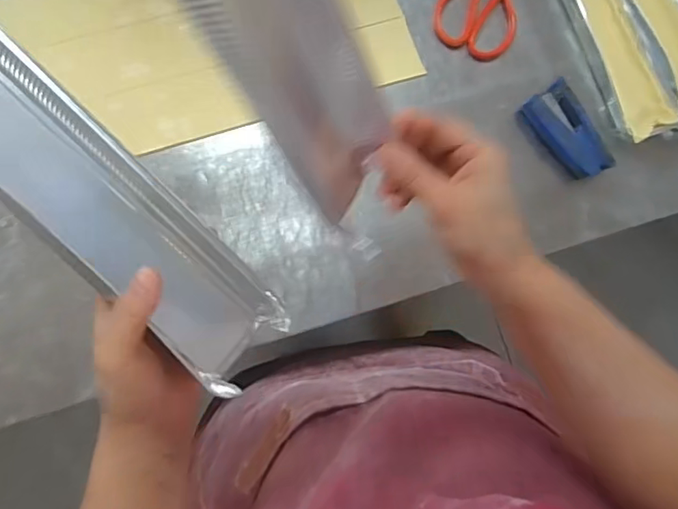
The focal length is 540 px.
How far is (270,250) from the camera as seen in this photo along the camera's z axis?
60.6 centimetres

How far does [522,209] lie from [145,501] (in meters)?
0.482

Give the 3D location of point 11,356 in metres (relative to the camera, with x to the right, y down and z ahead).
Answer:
(-0.348, 0.101, 0.609)

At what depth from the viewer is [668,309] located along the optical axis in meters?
1.451

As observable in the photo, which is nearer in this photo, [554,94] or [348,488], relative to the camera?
[348,488]

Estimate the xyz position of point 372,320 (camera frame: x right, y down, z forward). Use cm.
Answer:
(8.6, 15.0, 141.5)

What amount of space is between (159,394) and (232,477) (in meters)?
0.196

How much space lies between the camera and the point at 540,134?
24.75 inches

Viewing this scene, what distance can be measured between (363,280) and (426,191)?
0.289 m

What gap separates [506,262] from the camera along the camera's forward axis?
334 mm

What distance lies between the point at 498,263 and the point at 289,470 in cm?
22.3

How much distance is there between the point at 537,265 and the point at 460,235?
0.050m

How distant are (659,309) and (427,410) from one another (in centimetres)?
128.4

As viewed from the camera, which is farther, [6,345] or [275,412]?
[6,345]

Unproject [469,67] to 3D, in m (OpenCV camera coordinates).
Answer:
(0.163, -0.234, 0.641)

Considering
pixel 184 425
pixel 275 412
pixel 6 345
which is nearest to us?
pixel 184 425

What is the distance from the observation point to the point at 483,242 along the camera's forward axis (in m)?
0.333

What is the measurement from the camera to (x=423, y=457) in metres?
0.402

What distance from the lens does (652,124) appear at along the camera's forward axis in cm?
63.1

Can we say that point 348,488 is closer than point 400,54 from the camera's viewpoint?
Yes

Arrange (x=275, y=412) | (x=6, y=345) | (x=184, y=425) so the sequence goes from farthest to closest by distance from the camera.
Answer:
(x=6, y=345)
(x=275, y=412)
(x=184, y=425)

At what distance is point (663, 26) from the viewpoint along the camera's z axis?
25.79 inches

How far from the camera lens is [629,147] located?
64.8 cm
